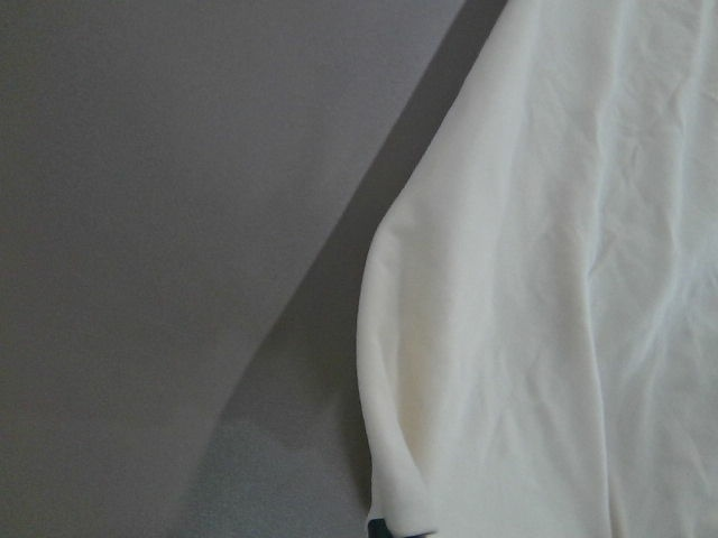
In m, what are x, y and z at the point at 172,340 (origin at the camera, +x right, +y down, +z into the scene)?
(-0.059, 0.021, 0.163)

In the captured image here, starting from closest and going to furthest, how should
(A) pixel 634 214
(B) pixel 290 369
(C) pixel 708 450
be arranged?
(B) pixel 290 369, (A) pixel 634 214, (C) pixel 708 450

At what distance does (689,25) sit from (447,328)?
0.179 metres

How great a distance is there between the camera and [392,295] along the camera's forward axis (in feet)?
0.585

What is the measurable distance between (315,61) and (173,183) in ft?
0.200

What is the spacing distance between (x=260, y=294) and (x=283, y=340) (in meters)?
0.018

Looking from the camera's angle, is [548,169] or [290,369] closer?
[290,369]

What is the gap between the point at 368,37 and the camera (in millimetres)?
177

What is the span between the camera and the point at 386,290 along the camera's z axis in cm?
17.8

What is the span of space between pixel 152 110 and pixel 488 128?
4.58 inches

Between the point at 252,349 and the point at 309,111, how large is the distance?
81 millimetres

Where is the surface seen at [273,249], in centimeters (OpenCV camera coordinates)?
(-2.8, -0.7, 17.2)

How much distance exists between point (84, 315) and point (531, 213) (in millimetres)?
160

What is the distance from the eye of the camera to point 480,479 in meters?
0.200

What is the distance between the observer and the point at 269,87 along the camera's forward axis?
16.7 centimetres

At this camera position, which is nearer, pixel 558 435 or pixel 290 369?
pixel 290 369

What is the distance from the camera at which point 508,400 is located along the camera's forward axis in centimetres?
20.3

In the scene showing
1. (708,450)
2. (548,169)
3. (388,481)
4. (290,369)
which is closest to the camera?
(388,481)

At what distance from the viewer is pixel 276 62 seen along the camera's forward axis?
0.167m

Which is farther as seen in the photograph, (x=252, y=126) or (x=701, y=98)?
(x=701, y=98)

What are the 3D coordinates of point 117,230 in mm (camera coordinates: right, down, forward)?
(-72, -12, 155)

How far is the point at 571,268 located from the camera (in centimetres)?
20.9

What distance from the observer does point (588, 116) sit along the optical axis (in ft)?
0.692
